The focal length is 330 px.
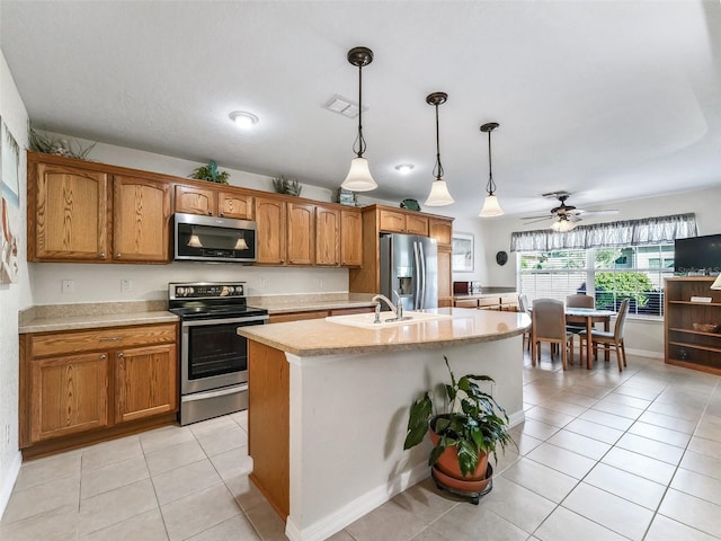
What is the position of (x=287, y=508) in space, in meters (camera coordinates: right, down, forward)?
(-0.35, 1.16, 1.60)

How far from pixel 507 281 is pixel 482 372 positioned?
4821 mm

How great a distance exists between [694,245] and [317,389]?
18.0ft

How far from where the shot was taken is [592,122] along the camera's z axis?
262cm

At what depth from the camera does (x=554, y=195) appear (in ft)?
16.0

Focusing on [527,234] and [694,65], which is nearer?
[694,65]

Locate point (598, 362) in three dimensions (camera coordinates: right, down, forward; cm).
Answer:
(344, 132, 474)

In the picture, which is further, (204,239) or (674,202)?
(674,202)

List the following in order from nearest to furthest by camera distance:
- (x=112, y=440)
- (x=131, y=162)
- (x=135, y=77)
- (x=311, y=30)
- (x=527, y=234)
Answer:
(x=311, y=30) → (x=135, y=77) → (x=112, y=440) → (x=131, y=162) → (x=527, y=234)

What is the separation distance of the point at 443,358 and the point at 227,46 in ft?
7.24

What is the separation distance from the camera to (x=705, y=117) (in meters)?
2.52

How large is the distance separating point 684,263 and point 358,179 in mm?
5061

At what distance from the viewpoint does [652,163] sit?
11.7 feet

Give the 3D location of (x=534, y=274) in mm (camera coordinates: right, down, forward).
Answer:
(3386, 77, 6395)

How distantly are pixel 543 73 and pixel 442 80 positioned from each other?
60 centimetres

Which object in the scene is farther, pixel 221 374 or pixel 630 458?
pixel 221 374

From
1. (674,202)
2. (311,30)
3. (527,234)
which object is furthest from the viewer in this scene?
(527,234)

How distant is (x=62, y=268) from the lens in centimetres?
279

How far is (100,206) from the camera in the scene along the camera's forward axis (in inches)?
106

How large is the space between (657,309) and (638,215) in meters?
1.46

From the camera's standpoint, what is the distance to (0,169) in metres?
1.72

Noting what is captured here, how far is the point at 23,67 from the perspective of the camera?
1918 mm

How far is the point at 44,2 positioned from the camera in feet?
4.87
